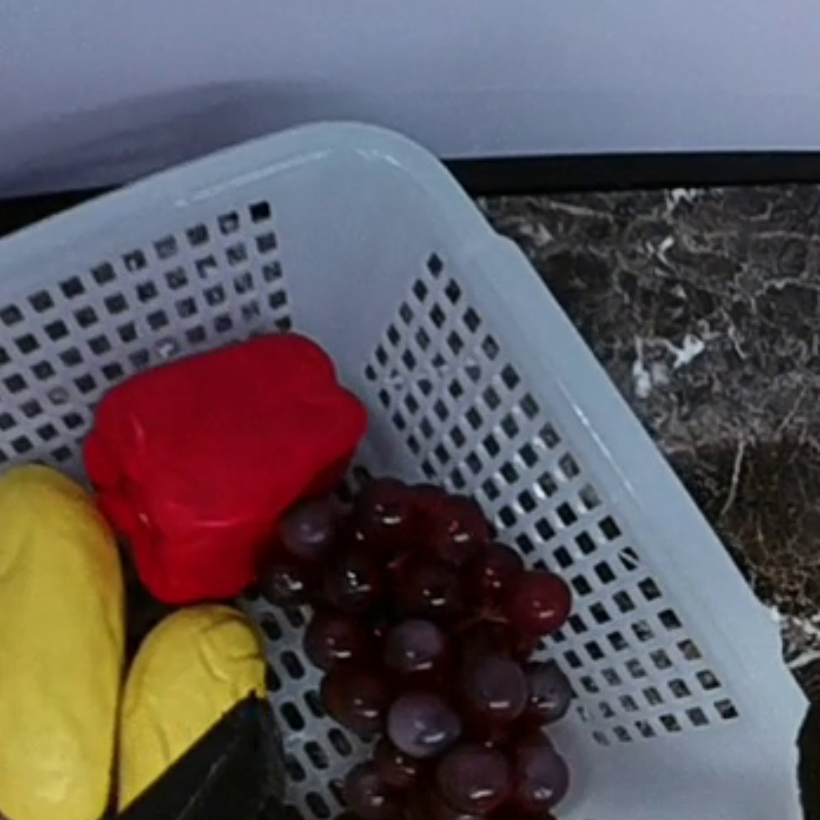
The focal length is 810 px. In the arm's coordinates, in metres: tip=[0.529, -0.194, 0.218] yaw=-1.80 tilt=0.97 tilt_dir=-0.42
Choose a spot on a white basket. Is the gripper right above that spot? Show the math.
White basket: at (335, 234)
Spot straight below the gripper: (426, 735)
Gap right in the image ≈ -0.035 m
Gap up in the image ≈ 0.152 m
Image right, in the arm's axes = (cos(yaw), sin(yaw)) = (cos(-1.80), sin(-1.80)) = (-0.227, -0.974)
Image up, in the arm's axes = (-sin(yaw), cos(yaw)) = (0.974, -0.227)
Move = gap right · image right + gap up · image up = -0.035 · (-0.227, -0.974) + 0.152 · (0.974, -0.227) = (0.156, 0.000) m
Goal = tip + move = (0.529, -0.194) + (0.156, 0.000) = (0.685, -0.194) m
Distance to move = √(0.156² + 0.000²) = 0.156 m
Lined up (within 0.02 m)? 0.156 ≥ 0.02, so no
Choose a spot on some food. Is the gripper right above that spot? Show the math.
Food: at (36, 625)
Spot straight below the gripper: (426, 735)
Gap right in the image ≈ -0.114 m
Gap up in the image ≈ 0.020 m
Image right, in the arm's axes = (cos(yaw), sin(yaw)) = (cos(-1.80), sin(-1.80)) = (-0.227, -0.974)
Image up, in the arm's axes = (-sin(yaw), cos(yaw)) = (0.974, -0.227)
Move = gap right · image right + gap up · image up = -0.114 · (-0.227, -0.974) + 0.020 · (0.974, -0.227) = (0.045, 0.106) m
Goal = tip + move = (0.529, -0.194) + (0.045, 0.106) = (0.574, -0.088) m
Distance to move = √(0.045² + 0.106²) = 0.115 m
Lined up (within 0.02 m)? 0.115 ≥ 0.02, so no
